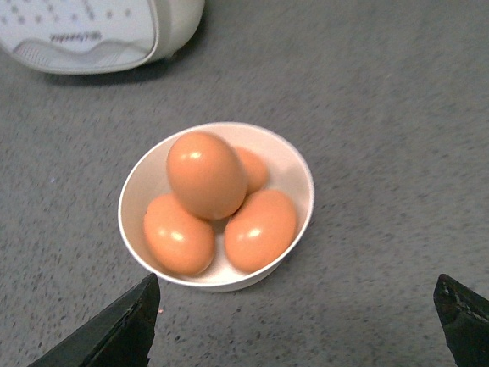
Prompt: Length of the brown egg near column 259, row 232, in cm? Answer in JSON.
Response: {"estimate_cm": 5.3}

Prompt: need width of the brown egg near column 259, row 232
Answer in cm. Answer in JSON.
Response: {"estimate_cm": 3.6}

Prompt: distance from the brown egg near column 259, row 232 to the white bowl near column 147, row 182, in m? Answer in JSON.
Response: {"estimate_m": 0.087}

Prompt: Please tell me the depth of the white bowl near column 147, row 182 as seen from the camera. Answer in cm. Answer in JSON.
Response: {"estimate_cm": 22.4}

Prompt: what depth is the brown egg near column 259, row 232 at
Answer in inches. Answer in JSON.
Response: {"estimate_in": 7.5}

